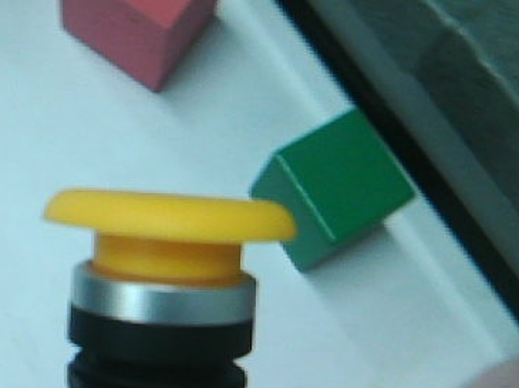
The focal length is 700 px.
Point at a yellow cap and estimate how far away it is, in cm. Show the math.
Position in the image: (154, 238)
Opposite edges: (165, 281), (171, 195)
Size in the image = √((171 - 165)² + (281 - 195)²) = 86 px
Physical size ≈ 1.2 cm
Distance = focal length × physical size / size in the image = 700 × 1.2 / 86 = 9.8 cm
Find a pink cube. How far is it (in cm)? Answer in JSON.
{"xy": [137, 7], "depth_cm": 31.0}
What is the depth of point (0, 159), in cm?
34.6
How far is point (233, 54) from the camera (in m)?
0.375
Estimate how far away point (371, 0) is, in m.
0.315
